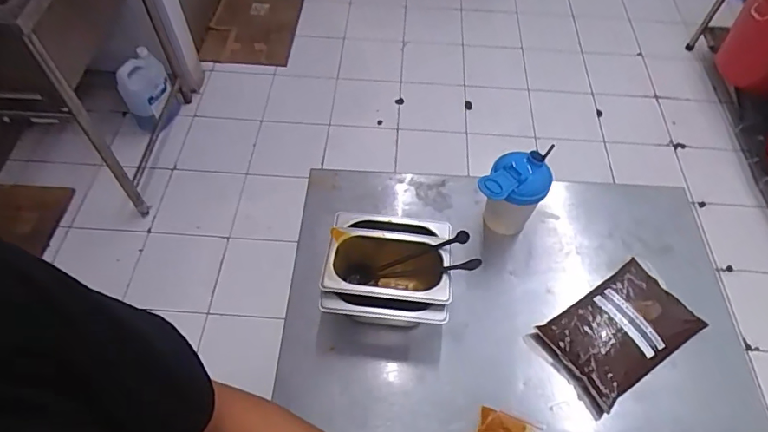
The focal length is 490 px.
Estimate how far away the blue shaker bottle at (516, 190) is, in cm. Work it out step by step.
Edge pixels: (515, 151), (515, 234)
True size ~ 13.6 cm
Size in the image = 234 - 151 = 83 px
Depth = focal length * true size / size in the image = 490 * 13.6 / 83 = 80.3 cm
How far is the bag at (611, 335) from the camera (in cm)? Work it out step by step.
Edge pixels: (572, 374), (668, 291)
True size ~ 19.2 cm
Size in the image = sqrt((668 - 572)**2 + (374 - 291)**2) = 127 px
Depth = focal length * true size / size in the image = 490 * 19.2 / 127 = 74.1 cm
